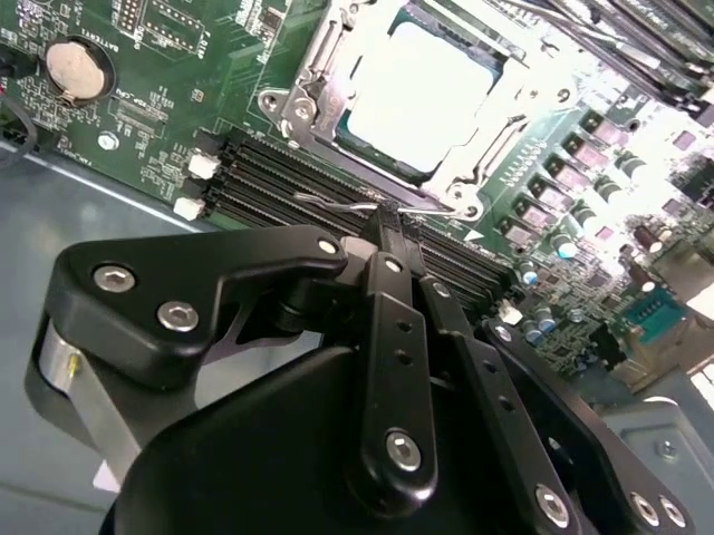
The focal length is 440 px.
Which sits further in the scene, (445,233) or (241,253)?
(445,233)

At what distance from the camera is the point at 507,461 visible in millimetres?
69

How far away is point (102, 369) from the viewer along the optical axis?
69 millimetres

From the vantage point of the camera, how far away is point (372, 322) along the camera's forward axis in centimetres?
8.9

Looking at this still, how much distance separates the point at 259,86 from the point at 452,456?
0.472 ft

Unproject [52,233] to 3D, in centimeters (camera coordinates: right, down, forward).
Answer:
(-11.0, -1.2, 15.9)

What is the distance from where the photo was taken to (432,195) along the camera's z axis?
181 mm

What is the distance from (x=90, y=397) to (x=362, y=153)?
0.13 m

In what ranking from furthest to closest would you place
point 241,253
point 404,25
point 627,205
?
point 627,205 → point 404,25 → point 241,253

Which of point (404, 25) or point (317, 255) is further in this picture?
point (404, 25)

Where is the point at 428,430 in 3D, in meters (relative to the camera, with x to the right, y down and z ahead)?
(0.011, 0.026, 0.068)

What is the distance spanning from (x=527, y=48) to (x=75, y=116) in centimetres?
17.2

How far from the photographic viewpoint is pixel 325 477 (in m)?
0.06

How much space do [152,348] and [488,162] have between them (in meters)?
0.15

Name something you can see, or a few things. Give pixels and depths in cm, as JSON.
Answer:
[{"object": "round silver coin battery", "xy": [75, 67], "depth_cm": 15.7}, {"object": "green motherboard", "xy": [167, 67], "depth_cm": 16.2}, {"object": "cpu", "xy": [415, 90], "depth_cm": 15.6}]

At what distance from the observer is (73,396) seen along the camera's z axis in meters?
0.07

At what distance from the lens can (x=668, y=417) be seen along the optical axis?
18.6 cm

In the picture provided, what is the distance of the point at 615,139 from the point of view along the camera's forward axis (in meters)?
0.17
